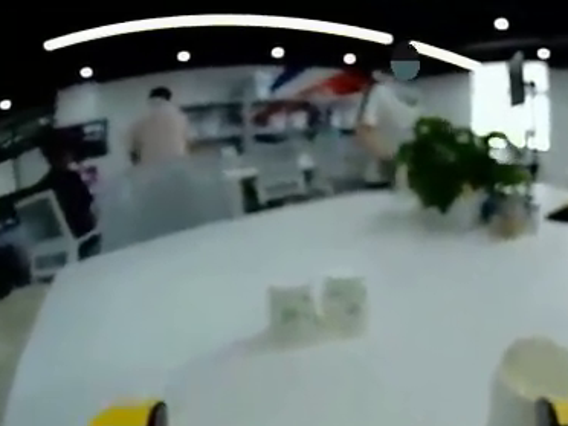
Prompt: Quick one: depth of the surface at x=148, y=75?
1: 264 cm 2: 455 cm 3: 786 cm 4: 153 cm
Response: 2

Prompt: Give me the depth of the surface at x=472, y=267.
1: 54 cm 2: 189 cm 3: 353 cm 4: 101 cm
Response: 1

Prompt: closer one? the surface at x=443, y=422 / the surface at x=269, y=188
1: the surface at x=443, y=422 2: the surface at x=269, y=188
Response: 1

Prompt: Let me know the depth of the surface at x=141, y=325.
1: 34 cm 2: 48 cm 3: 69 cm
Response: 2

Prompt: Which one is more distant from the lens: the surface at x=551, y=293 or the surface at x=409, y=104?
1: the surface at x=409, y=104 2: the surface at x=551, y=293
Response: 1

